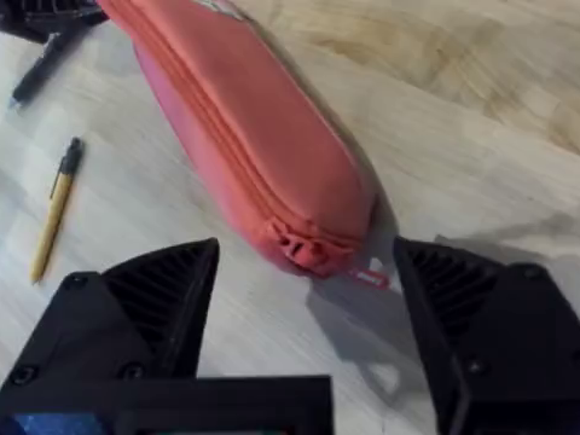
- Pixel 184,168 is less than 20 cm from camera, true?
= Nope
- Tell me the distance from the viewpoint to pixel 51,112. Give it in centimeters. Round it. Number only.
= 42
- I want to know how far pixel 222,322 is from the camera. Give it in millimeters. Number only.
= 317
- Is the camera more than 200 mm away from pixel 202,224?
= Yep
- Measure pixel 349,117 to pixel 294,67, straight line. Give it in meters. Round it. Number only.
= 0.05
